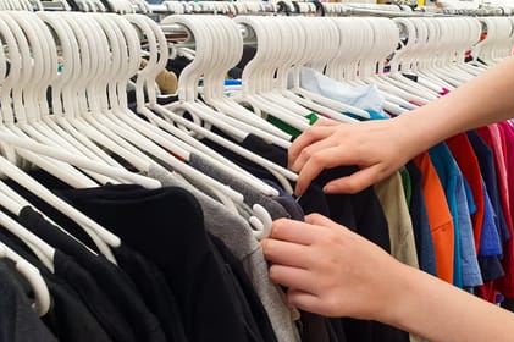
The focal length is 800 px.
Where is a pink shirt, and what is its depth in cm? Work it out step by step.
Pixel: (502, 180)
Opposite edges: (495, 125), (510, 297)
Span in pixels = √((510 − 495)² + (297 − 125)²) = 173 px
Actual span ≈ 40.5 cm
Depth = focal length × actual span / span in pixels = 800 × 40.5 / 173 = 187.3 cm
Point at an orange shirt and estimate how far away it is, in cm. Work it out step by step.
Pixel: (437, 218)
Opposite edges: (425, 153), (451, 282)
Span in pixels = √((451 − 425)² + (282 − 153)²) = 132 px
Actual span ≈ 26.2 cm
Depth = focal length × actual span / span in pixels = 800 × 26.2 / 132 = 158.8 cm
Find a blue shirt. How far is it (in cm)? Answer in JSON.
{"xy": [460, 233], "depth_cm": 162.7}
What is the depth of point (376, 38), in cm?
188.4
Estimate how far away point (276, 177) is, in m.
1.413
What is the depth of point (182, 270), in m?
1.139
